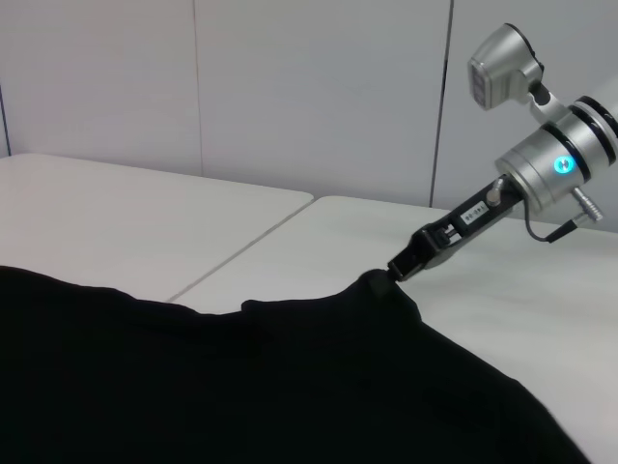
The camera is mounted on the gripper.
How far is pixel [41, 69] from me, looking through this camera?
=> around 40.0 inches
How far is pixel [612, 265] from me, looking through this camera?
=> around 25.9 inches
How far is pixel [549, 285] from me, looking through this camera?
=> around 24.0 inches
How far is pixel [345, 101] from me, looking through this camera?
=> around 34.0 inches
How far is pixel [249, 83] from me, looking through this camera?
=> around 35.6 inches
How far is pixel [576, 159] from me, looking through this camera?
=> around 18.6 inches
